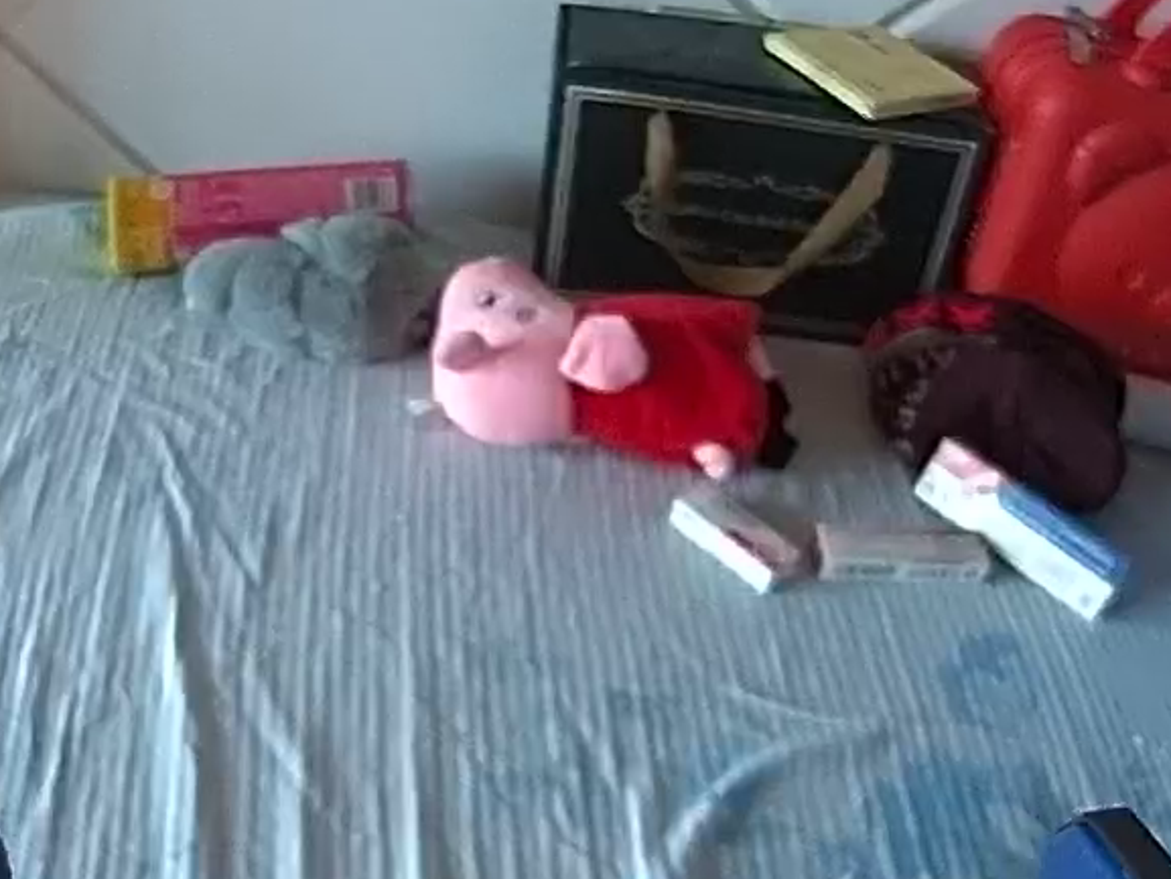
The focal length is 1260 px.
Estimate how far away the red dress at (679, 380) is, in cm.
72.0
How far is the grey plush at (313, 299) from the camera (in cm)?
82.2
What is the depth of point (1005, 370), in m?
0.73
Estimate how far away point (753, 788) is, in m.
0.59
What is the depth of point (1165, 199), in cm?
72.2
